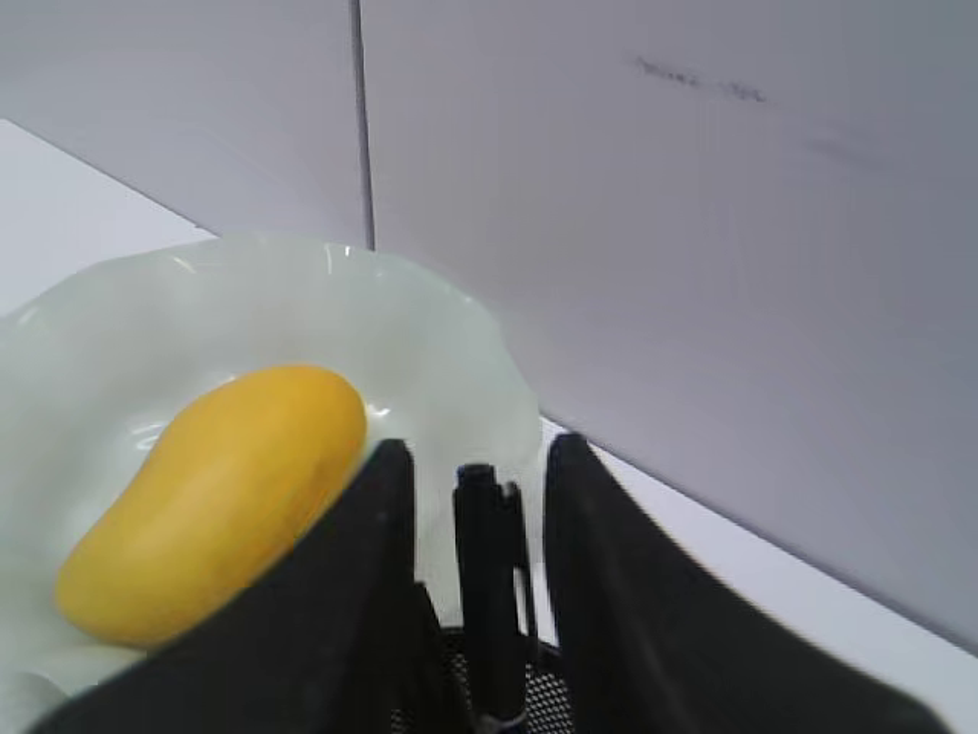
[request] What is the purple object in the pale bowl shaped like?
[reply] The object in the bowl is yellow, not purple, and it has a rounded, elongated shape.
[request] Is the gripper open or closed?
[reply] Open
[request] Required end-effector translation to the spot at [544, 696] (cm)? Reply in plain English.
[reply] You'd move 1.8 cm to the right, 10.9 cm down and 5.4 cm forward.
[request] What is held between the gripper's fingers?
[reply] Nothing
